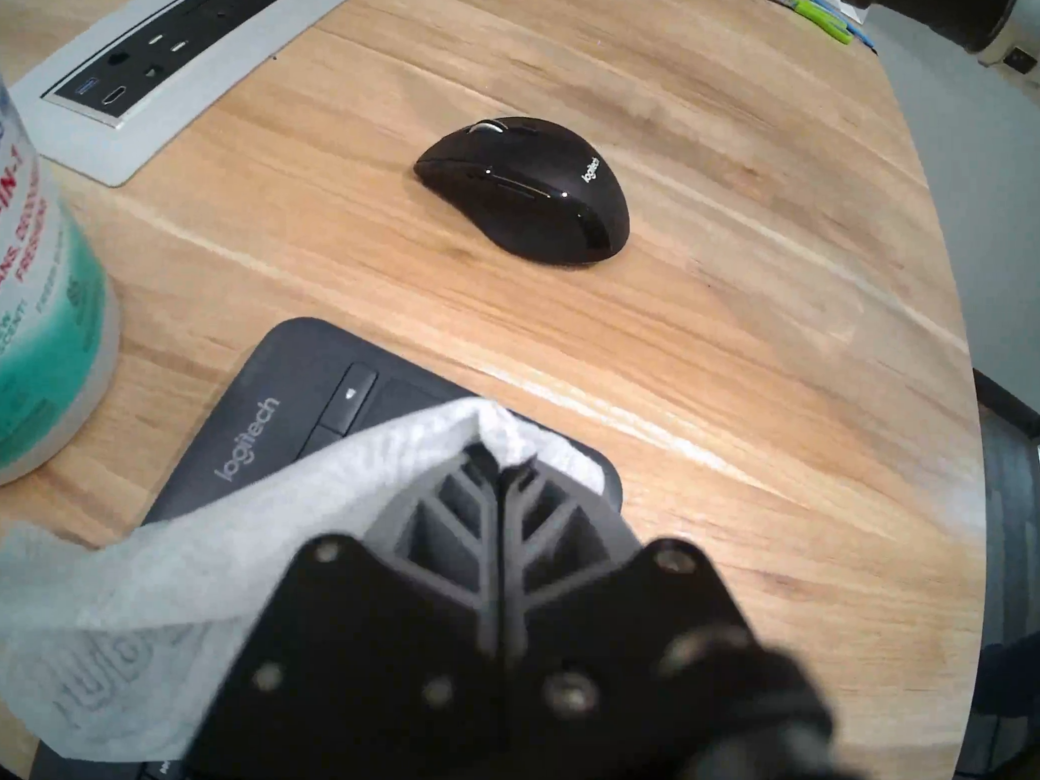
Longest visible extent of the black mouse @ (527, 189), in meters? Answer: 0.095m
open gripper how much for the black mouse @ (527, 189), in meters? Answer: 0.064m
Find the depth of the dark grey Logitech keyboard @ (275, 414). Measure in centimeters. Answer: 14.9cm
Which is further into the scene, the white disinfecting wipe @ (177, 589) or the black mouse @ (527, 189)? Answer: the black mouse
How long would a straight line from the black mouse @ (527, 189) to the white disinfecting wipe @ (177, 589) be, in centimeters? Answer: 18.5cm
